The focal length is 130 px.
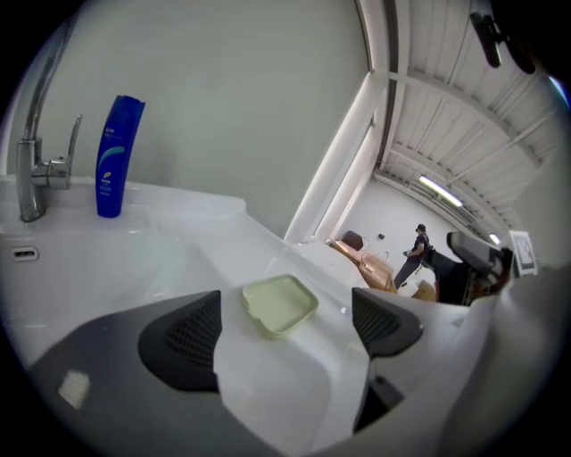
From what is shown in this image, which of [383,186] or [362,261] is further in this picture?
[383,186]

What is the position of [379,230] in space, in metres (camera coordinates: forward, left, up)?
(3.116, -2.458, -0.093)

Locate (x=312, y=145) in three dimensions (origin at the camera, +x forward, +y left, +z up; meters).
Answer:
(0.819, -0.181, 0.550)

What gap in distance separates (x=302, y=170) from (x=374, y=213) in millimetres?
3207

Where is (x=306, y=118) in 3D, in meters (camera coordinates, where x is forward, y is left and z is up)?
(0.624, -0.114, 0.608)

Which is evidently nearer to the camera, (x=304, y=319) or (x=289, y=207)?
(x=304, y=319)

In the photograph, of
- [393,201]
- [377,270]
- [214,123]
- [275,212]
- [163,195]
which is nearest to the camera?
[163,195]

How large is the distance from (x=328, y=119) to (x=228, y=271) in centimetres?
109.3

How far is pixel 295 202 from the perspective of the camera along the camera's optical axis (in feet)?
3.47

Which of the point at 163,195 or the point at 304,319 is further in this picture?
the point at 163,195

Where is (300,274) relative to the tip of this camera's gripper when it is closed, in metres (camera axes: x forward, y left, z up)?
(0.170, -0.023, -0.049)

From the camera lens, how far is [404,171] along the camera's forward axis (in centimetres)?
250.1

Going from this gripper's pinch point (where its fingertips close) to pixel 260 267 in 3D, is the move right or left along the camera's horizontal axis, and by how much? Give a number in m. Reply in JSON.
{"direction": "left", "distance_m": 0.056}

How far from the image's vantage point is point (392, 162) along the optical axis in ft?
8.24

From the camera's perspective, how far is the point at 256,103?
1.275 ft

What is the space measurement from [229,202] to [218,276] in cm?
26.4

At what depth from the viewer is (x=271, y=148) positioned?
22.80 inches

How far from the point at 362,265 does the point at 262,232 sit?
5.901ft

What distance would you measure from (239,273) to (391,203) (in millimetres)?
4049

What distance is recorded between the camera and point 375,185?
3.18 m

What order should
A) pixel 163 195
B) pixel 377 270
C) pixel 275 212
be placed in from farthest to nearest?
1. pixel 377 270
2. pixel 275 212
3. pixel 163 195

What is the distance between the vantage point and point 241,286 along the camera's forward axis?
0.622 feet

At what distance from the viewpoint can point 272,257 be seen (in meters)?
0.29

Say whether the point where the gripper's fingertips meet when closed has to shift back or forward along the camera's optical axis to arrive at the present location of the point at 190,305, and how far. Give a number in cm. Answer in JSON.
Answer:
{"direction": "back", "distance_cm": 6.0}

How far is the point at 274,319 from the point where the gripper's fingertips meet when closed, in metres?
0.09

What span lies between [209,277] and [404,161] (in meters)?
3.65

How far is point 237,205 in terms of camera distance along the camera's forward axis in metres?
0.42
